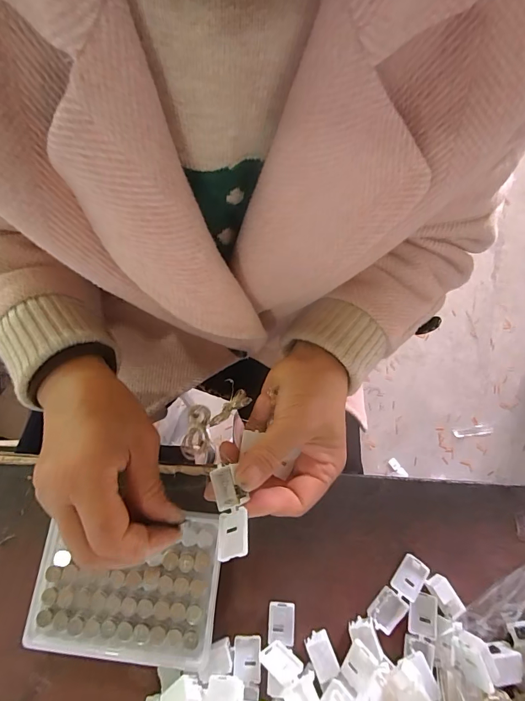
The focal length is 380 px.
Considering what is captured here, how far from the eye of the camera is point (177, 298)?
0.233 meters

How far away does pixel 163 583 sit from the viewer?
0.269 m

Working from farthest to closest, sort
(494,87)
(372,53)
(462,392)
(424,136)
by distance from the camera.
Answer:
(462,392) > (424,136) > (494,87) > (372,53)

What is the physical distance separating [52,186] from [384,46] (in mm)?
177

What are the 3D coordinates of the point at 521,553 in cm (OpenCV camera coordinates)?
(20.3, 15.8, 29.4)

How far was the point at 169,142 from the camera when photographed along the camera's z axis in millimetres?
182

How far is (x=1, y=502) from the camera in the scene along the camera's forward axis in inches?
12.43

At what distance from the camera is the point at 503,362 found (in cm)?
106.9

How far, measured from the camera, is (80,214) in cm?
22.0

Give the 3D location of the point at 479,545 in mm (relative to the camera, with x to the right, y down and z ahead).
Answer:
(171, 153, 295)

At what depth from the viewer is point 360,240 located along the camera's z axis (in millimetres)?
241

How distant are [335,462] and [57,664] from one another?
25.9cm

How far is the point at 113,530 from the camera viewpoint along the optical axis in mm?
200

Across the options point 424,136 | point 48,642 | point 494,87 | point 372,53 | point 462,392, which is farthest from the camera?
point 462,392

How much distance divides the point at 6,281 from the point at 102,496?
7.03 inches

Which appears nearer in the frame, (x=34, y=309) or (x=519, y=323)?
(x=34, y=309)

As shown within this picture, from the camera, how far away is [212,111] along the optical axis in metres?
0.181

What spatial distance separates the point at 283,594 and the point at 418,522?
0.120 m

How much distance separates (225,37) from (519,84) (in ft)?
0.458

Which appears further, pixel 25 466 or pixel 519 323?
pixel 519 323

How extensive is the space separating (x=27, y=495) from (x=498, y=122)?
1.361 ft

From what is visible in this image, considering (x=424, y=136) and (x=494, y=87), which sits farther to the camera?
(x=424, y=136)

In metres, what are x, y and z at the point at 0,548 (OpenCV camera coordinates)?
(-0.211, 0.160, 0.304)
